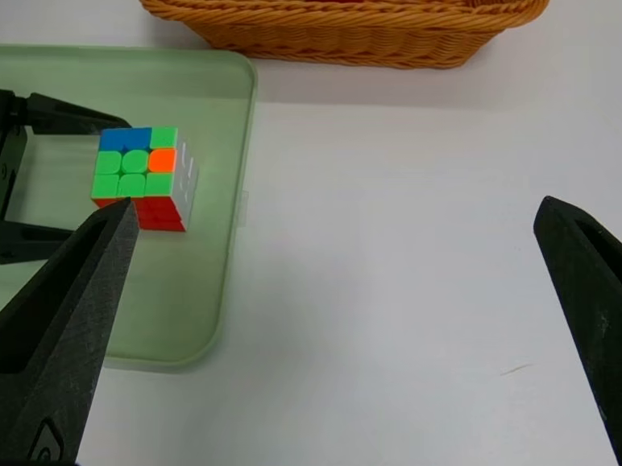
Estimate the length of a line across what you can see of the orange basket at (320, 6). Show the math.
Actual span ~ 28.2 cm
Edge pixels: (143, 6), (545, 6)
Apparent span = 545 - 143 = 402 px
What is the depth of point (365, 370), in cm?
34.9
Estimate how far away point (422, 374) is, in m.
0.35
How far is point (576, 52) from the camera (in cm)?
44.6
